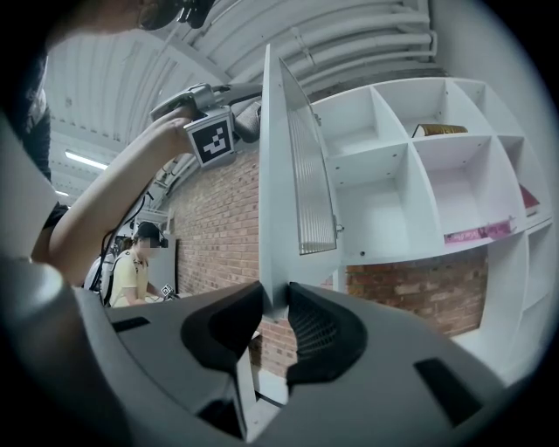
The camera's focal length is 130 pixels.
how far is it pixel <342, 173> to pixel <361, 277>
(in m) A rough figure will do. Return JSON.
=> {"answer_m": 0.47}
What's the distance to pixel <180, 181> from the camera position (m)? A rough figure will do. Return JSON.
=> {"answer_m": 2.23}
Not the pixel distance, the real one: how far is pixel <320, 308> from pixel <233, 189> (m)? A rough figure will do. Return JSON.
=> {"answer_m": 1.20}
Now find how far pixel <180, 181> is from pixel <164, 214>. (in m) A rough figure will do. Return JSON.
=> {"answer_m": 0.74}
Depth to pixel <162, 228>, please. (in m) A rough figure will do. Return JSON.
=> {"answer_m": 2.42}
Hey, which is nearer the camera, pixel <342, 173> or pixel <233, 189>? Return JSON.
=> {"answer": "pixel <342, 173>"}
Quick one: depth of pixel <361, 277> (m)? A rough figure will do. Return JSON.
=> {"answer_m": 0.52}
